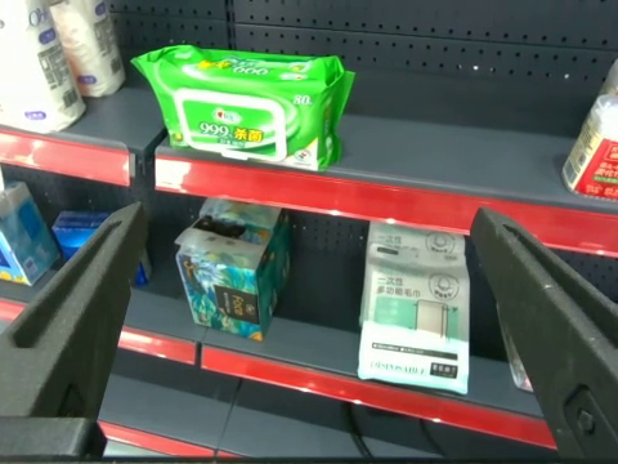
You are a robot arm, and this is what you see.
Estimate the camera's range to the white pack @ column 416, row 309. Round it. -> 0.71 meters
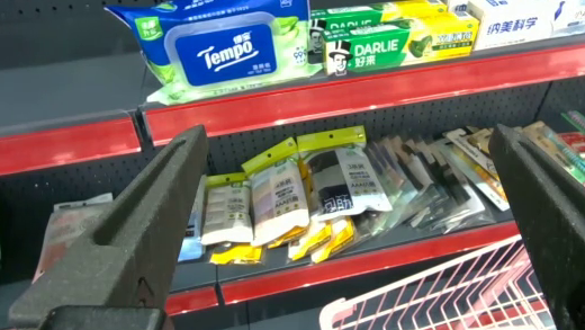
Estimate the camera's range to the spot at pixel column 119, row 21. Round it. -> 0.58 meters
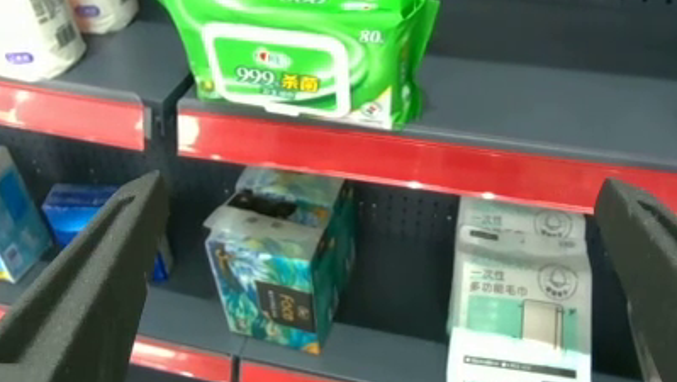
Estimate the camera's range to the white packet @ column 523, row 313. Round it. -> 0.69 meters
